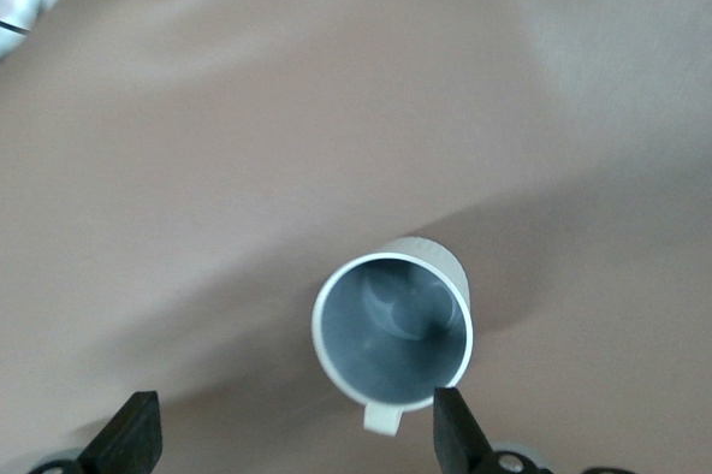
* **forward gripper travel left to the white cup:** 0.16 meters
* **required lateral move for the white cup:** right
